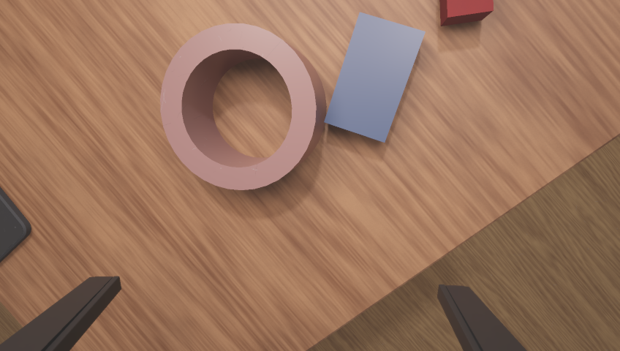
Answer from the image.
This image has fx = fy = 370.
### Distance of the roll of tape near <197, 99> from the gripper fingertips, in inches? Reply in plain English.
About 7.9 in.

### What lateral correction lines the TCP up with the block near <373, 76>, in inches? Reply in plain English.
1.9 in right, approximately.

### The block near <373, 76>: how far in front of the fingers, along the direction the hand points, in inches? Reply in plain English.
6.6 in forward.

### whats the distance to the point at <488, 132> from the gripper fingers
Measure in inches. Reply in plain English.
About 8.5 in.

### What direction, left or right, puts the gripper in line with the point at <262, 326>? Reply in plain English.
The point at <262, 326>? left.

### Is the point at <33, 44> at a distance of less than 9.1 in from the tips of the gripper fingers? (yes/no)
no

